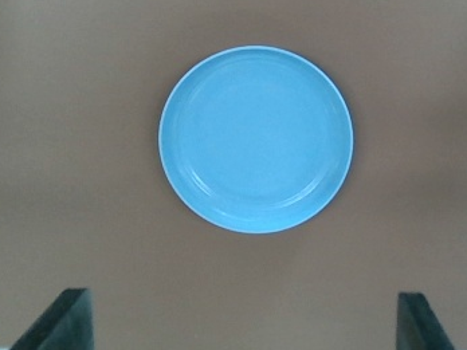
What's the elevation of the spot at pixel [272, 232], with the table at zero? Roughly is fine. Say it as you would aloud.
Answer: two centimetres
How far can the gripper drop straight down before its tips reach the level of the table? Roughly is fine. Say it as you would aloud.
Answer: thirty-nine centimetres
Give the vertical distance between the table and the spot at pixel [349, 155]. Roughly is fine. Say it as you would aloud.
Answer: two centimetres
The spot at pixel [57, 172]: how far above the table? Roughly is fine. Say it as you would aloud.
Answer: zero centimetres
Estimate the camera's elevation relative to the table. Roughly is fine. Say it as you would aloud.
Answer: fifty-four centimetres
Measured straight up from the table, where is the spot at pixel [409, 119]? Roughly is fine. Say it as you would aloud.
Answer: zero centimetres
